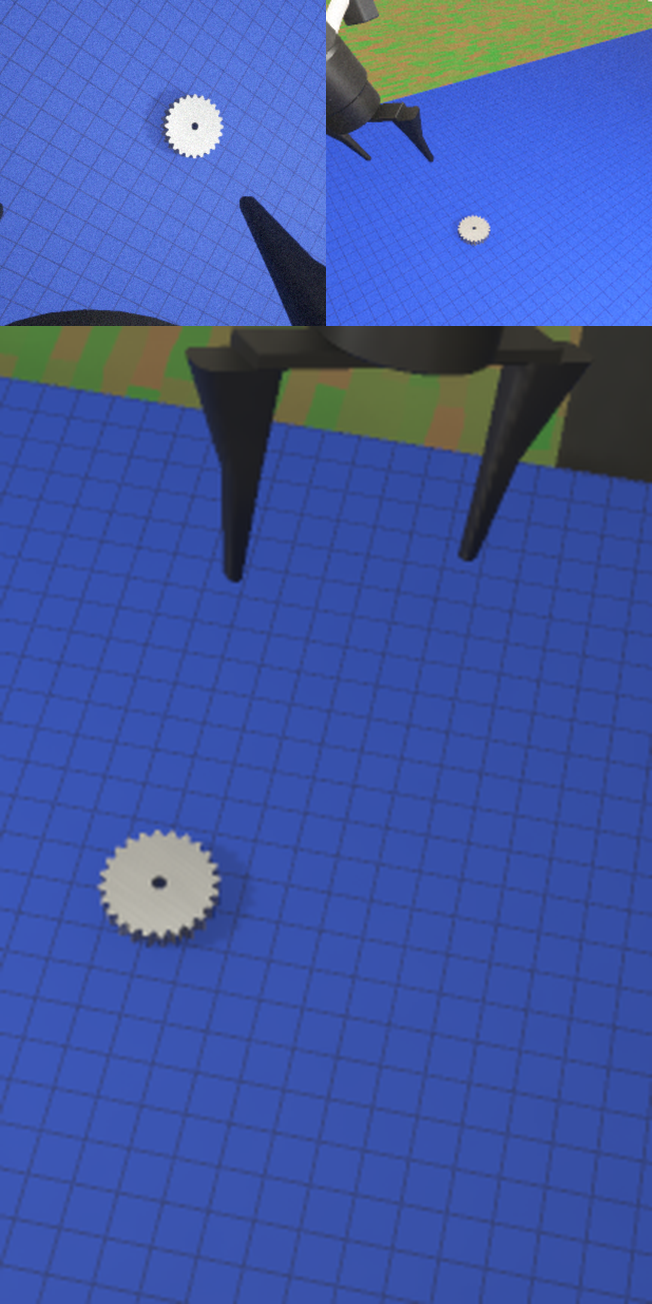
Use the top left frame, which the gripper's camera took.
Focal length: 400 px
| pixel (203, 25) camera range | 12 in. |
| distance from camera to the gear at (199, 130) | 12 in. |
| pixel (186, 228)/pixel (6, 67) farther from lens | Pixel (186, 228). |
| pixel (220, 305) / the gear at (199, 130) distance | 6 in. |
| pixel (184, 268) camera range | 13 in. |
